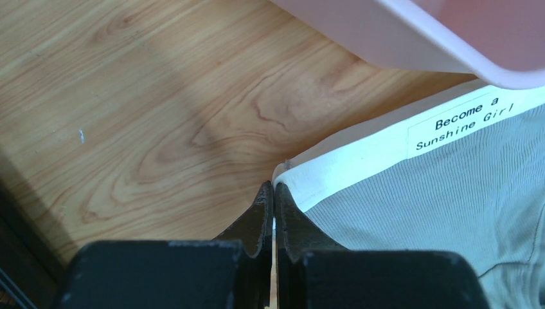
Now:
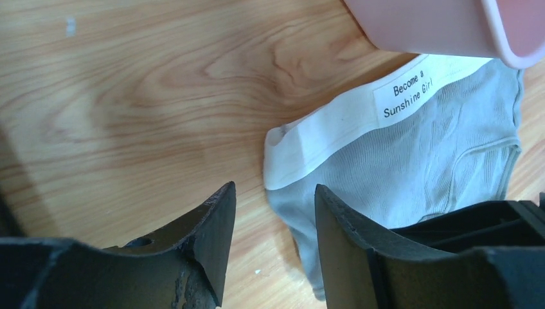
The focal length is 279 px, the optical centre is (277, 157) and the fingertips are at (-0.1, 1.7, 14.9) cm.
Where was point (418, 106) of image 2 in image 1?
[464, 134]
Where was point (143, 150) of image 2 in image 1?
[157, 218]
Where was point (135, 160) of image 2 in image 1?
[152, 227]
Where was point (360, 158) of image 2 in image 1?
[383, 192]
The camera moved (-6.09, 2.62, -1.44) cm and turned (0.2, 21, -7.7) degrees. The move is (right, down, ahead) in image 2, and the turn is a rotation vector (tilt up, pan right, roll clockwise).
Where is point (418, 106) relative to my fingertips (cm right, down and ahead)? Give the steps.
Same point in image 1: (464, 134)
Lens distortion: small
Corrected for the turn = (464, 134) rotated by (-0.2, -21, 7.7) degrees = (342, 154)
Parallax in x = 342 - 418 = -76 px
Pixels from centre = 342 - 277 = 65 px
Depth = (focal length · move right - pixels from centre · move ahead) / parallax = (279 · (-6.09) - 65 · (-1.44)) / (-76) = (-1699.11 - (-93.6)) / (-76) = -1605.51 / (-76) = 21.1 cm
Right of the camera = (x - centre x) · depth / focal length = (418 - 277) · 21.1 / 279 = 10.7 cm
Down from the camera = (y - centre y) · depth / focal length = (106 - 157) · 21.1 / 279 = -3.9 cm
Offset = (right, down, depth) - fingertips = (10.7, -3.9, 21.1) - (-0.1, 1.7, 14.9) = (10.8, -5.6, 6.2) cm
Between the fingers? no
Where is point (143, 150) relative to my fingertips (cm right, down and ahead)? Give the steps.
Same point in image 1: (157, 218)
Lens distortion: small
Corrected for the turn = (157, 218) rotated by (-0.2, -21, 7.7) degrees = (-6, 207)
Parallax in x = -6 - 143 = -149 px
Pixels from centre = -6 - 277 = -283 px
Depth = (focal length · move right - pixels from centre · move ahead) / parallax = (279 · (-6.09) - (-283) · (-1.44)) / (-149) = (-1699.11 - 407.52) / (-149) = -2106.63 / (-149) = 14.1 cm
Right of the camera = (x - centre x) · depth / focal length = (143 - 277) · 14.1 / 279 = -6.8 cm
Down from the camera = (y - centre y) · depth / focal length = (150 - 157) · 14.1 / 279 = -0.4 cm
Offset = (right, down, depth) - fingertips = (-6.8, -0.4, 14.1) - (-0.1, 1.7, 14.9) = (-6.7, -2.1, -0.8) cm
Between the fingers? no
